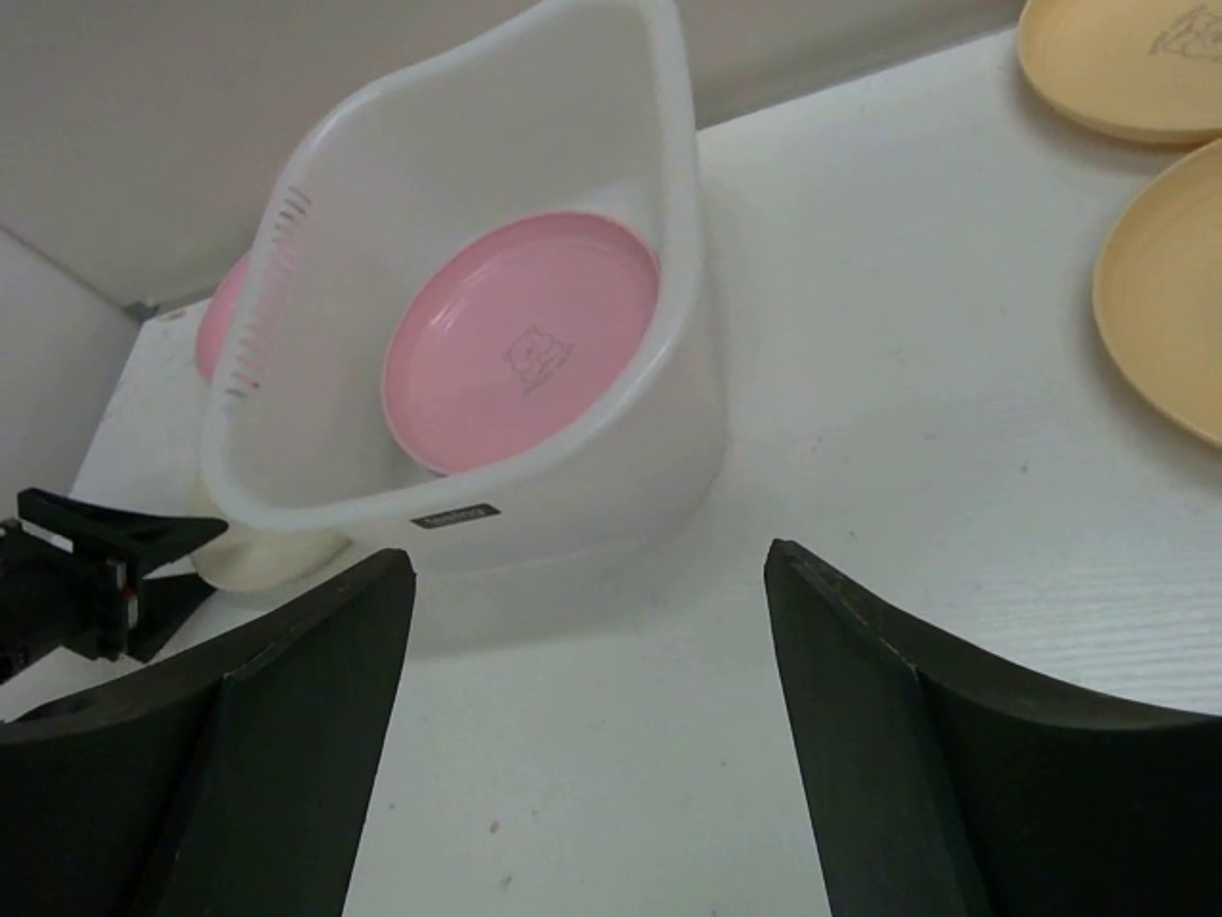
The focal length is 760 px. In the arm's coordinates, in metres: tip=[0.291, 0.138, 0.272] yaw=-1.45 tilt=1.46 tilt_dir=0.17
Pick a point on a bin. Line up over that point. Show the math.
Bin: pixel (629, 459)
Spot straight below the gripper: (835, 778)
Error right in the image ≈ -0.049 m
Error up in the image ≈ 0.121 m
Image right, in the arm's axes = (cos(yaw), sin(yaw)) = (cos(-1.45), sin(-1.45)) = (0.121, -0.993)
Image up, in the arm's axes = (-sin(yaw), cos(yaw)) = (0.993, 0.121)
Move = error right × image right + error up × image up = -0.049 × (0.121, -0.993) + 0.121 × (0.993, 0.121) = (0.114, 0.063) m
Goal = tip + move = (0.291, 0.138) + (0.114, 0.063) = (0.405, 0.201) m
Distance to move = √(0.114² + 0.063²) = 0.130 m
Already lined up (within 0.02 m)? 0.130 ≥ 0.02, so no
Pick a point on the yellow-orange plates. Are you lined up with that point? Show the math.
Yellow-orange plates: pixel (1167, 287)
Spot straight below the gripper: (835, 778)
Error right in the image ≈ 0.202 m
Error up in the image ≈ 0.208 m
Image right, in the arm's axes = (cos(yaw), sin(yaw)) = (cos(-1.45), sin(-1.45)) = (0.121, -0.993)
Image up, in the arm's axes = (-sin(yaw), cos(yaw)) = (0.993, 0.121)
Move = error right × image right + error up × image up = 0.202 × (0.121, -0.993) + 0.208 × (0.993, 0.121) = (0.231, -0.175) m
Goal = tip + move = (0.291, 0.138) + (0.231, -0.175) = (0.522, -0.037) m
Distance to move = √(0.231² + (-0.175)²) = 0.290 m
Lined up (within 0.02 m)? 0.290 ≥ 0.02, so no
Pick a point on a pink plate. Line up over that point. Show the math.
Pink plate: pixel (522, 362)
Spot straight below the gripper: (835, 778)
Error right in the image ≈ -0.150 m
Error up in the image ≈ 0.262 m
Image right, in the arm's axes = (cos(yaw), sin(yaw)) = (cos(-1.45), sin(-1.45)) = (0.121, -0.993)
Image up, in the arm's axes = (-sin(yaw), cos(yaw)) = (0.993, 0.121)
Move = error right × image right + error up × image up = -0.150 × (0.121, -0.993) + 0.262 × (0.993, 0.121) = (0.242, 0.181) m
Goal = tip + move = (0.291, 0.138) + (0.242, 0.181) = (0.533, 0.319) m
Distance to move = √(0.242² + 0.181²) = 0.302 m
Already lined up (within 0.02 m)? 0.302 ≥ 0.02, so no
